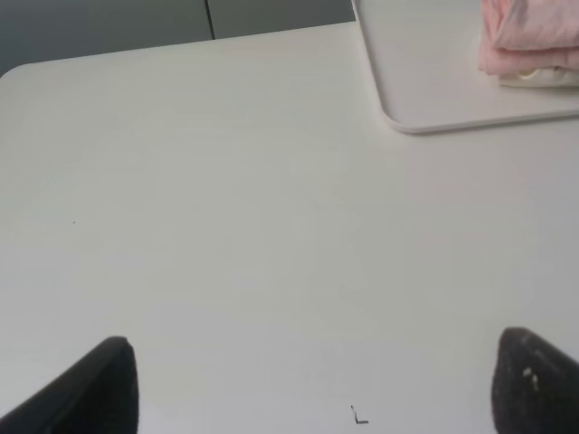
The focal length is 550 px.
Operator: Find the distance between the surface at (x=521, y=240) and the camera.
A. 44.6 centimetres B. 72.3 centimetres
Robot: A.
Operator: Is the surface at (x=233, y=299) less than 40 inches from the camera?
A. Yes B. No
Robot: A.
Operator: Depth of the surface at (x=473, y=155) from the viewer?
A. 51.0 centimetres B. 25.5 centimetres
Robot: A.
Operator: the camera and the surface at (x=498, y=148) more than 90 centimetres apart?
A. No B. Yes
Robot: A.
